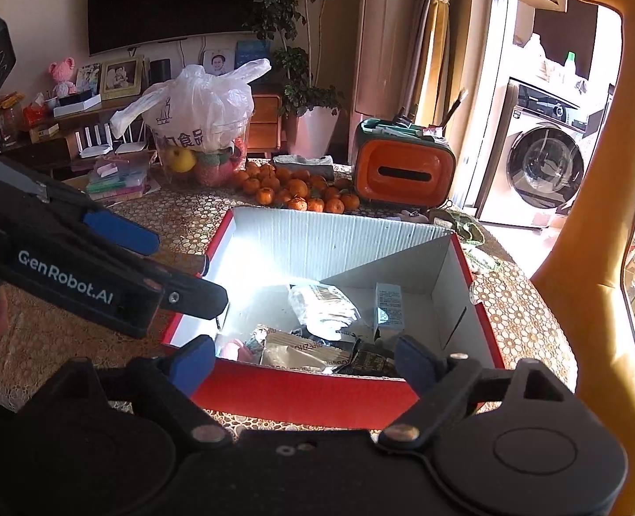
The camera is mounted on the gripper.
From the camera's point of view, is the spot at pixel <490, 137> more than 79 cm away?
yes
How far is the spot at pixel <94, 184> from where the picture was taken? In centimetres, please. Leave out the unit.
56.1
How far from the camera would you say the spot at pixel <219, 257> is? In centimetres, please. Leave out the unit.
34.0
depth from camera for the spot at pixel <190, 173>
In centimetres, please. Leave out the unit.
62.3
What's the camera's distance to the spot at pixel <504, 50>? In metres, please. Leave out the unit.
1.099
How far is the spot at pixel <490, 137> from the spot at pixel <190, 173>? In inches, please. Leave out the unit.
56.9
